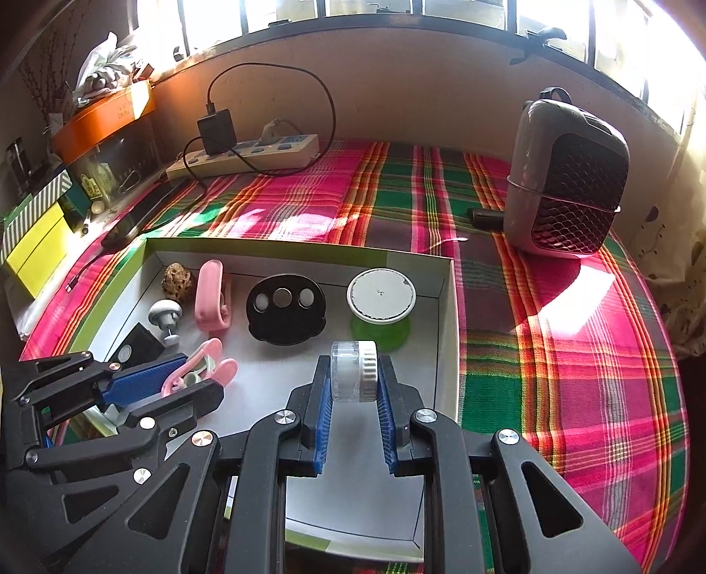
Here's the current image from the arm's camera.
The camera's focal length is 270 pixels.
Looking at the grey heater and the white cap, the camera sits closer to the white cap.
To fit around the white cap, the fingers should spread 19 mm.
